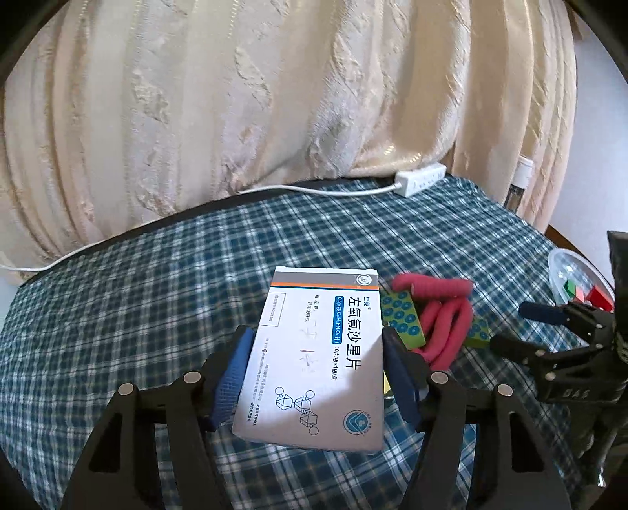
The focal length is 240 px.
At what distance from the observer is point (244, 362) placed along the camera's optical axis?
0.101m

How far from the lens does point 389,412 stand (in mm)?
156

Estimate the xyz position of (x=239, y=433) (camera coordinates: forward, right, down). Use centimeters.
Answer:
(8.0, -3.2, 7.0)

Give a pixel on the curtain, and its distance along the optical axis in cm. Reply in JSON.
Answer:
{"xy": [274, 117], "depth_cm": 34.4}

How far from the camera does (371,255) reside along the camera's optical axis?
298mm

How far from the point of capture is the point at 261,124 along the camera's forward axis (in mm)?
348

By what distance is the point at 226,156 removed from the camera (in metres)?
0.362

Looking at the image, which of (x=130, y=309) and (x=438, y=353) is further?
(x=130, y=309)

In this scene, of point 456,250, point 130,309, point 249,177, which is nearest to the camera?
point 130,309

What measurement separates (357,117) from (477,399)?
1.320ft

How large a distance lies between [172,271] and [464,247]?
41.2 cm

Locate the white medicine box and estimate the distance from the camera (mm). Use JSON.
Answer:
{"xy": [320, 353], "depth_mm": 107}

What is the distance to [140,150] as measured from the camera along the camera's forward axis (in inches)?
11.14

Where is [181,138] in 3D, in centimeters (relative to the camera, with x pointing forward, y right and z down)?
(31.1, -21.8, -20.9)

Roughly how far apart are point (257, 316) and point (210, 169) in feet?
0.935

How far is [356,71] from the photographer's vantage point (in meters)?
0.271

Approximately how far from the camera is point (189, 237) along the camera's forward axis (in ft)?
1.104

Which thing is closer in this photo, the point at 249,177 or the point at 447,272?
the point at 447,272

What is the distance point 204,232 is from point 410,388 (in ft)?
1.149
